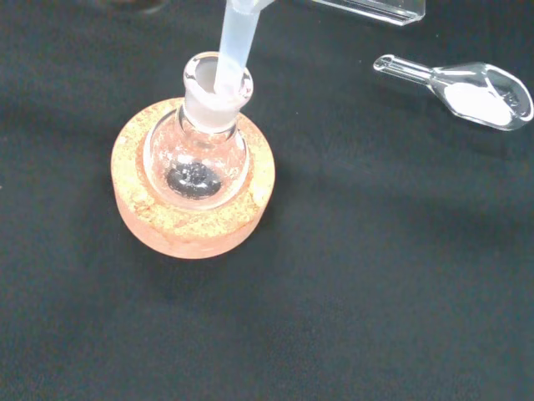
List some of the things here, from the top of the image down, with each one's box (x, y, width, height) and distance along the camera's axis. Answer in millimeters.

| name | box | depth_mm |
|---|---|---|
| glass round-bottom flask | [144, 52, 109, 158] | 232 |
| glass weighing funnel | [374, 54, 160, 77] | 330 |
| round cork ring | [111, 98, 164, 161] | 229 |

